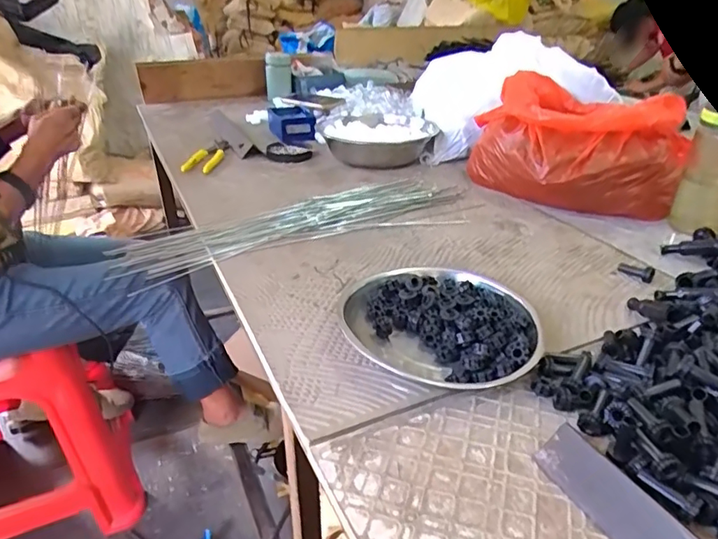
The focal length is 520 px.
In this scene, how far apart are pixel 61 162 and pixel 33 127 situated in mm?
82

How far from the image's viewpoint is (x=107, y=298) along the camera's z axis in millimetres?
1000

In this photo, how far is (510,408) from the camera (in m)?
0.428

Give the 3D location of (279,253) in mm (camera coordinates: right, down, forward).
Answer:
(-100, -21, 660)

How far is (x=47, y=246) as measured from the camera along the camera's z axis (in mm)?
1178

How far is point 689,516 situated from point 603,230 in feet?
1.569

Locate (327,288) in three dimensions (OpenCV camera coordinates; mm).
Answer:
(-35, 21, 582)

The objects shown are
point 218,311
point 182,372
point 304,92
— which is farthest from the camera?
point 218,311

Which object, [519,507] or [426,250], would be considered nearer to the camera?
[519,507]

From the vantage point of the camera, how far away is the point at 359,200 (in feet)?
2.520

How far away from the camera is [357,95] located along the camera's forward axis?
1.396 metres

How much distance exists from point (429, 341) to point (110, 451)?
3.520 feet

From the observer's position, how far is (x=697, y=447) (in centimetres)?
36.0

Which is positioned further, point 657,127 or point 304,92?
point 304,92

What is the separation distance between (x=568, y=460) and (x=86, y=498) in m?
1.097

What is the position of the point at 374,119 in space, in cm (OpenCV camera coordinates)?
(3.1, -30.9, 107.9)

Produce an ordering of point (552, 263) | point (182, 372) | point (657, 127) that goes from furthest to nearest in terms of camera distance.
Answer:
point (182, 372) → point (657, 127) → point (552, 263)

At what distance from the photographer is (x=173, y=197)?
61.11 inches

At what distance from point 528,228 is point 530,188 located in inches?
2.93

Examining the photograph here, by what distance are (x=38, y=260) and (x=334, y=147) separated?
0.655 m

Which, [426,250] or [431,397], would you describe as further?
[426,250]

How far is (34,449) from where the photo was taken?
1.513 meters

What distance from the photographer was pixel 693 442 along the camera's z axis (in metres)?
0.360
